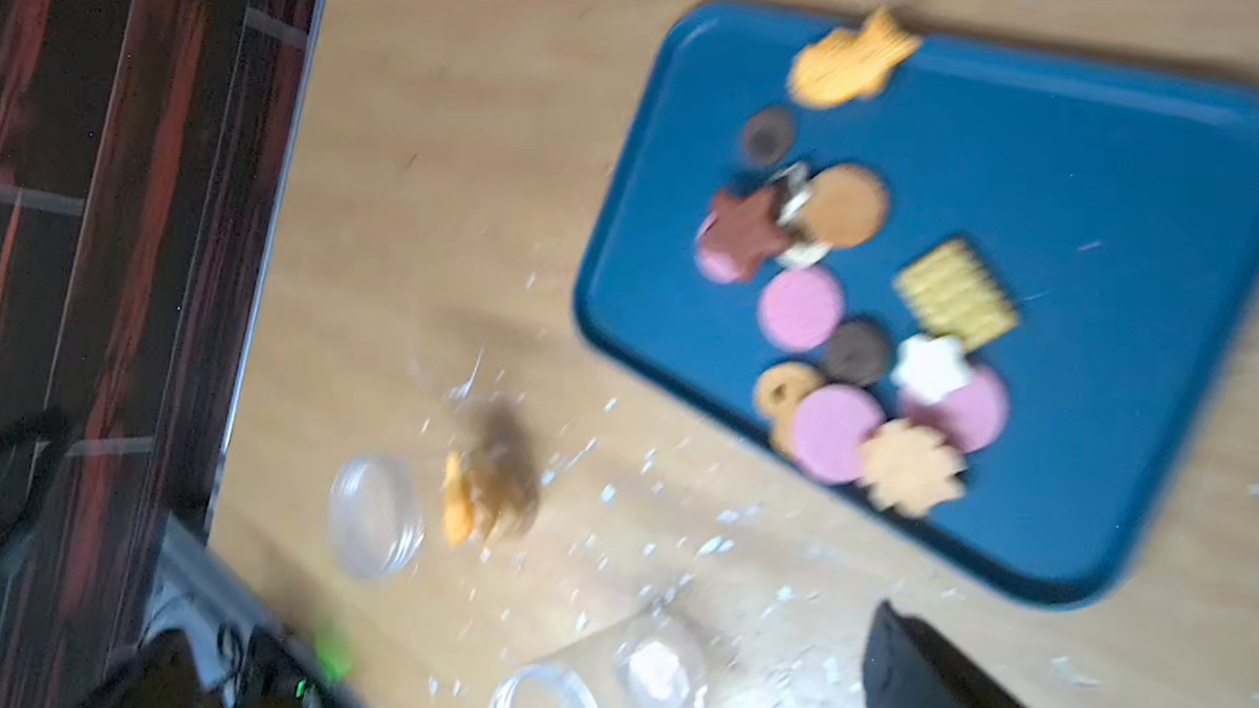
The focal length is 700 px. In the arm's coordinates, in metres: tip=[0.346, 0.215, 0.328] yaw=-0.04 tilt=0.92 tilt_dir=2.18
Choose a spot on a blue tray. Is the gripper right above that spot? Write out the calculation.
Blue tray: pixel (1116, 180)
Spot straight below the gripper: (940, 502)
Gap right in the picture ≈ 0.082 m
Gap up in the picture ≈ 0.131 m
Picture right, in the arm's axes = (cos(yaw), sin(yaw)) = (cos(-0.04), sin(-0.04)) = (0.999, -0.040)
Picture up, in the arm's axes = (-sin(yaw), cos(yaw)) = (0.040, 0.999)
Move = gap right · picture right + gap up · picture up = 0.082 · (0.999, -0.040) + 0.131 · (0.040, 0.999) = (0.087, 0.128) m
New position = tip + move = (0.346, 0.215) + (0.087, 0.128) = (0.433, 0.343) m
Length of the move = √(0.087² + 0.128²) = 0.155 m
Lined up (within 0.02 m)? 0.155 ≥ 0.02, so no
